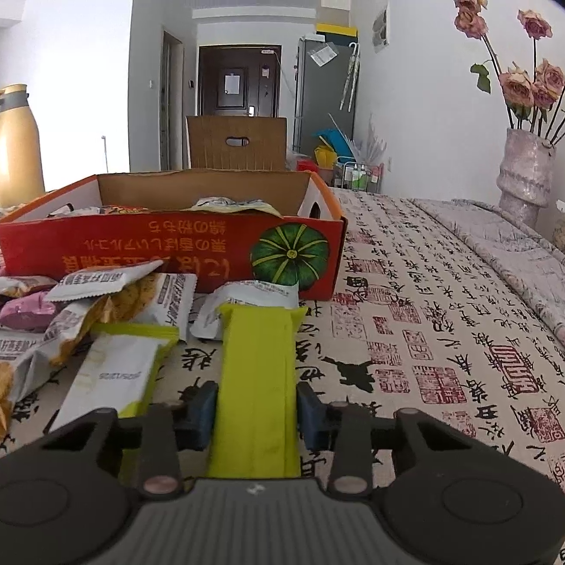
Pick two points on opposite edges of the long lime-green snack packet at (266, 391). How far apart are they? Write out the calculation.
Real span ≈ 3.1 cm
Edge pixels: (219, 390), (295, 393)
Span in the image = √((295 − 219)² + (393 − 390)²) = 76 px
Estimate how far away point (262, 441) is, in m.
0.11
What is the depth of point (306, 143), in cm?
272.5
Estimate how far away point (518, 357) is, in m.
0.20
